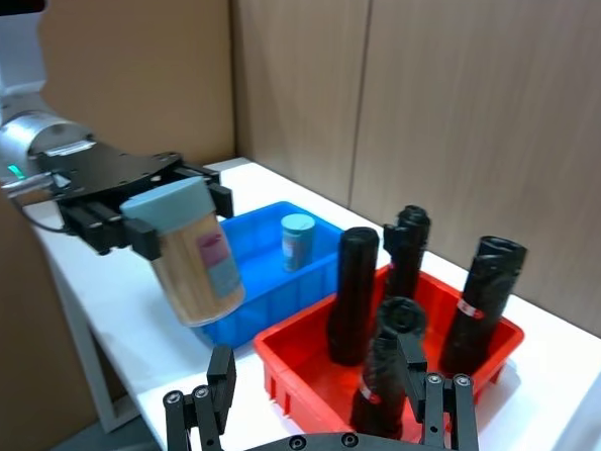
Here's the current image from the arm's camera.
Distance to point (x=83, y=78) exceeds distance to point (x=420, y=237) by how much? Measure in cm. Round it. Leave out the unit.
29

Distance to point (x=560, y=28) exceeds distance to point (x=594, y=407) by how much? Measure in cm. Round it. Leave out the unit.
8

Distance to point (x=71, y=52) exceeds distance to point (x=152, y=358) by how much? Measure in cm. Round it. Leave out the unit.
25

From this vantage point, how far off is point (x=368, y=254)? Measure in cm. Round it. Leave out the unit.
39

Now find how far point (x=420, y=237) is from point (x=594, y=407). Measure in cm. Round it. Leave out the unit.
23

Q: distance between point (x=71, y=52) and point (x=83, y=78)? Measure in cm. Round it. Leave out the unit.
5

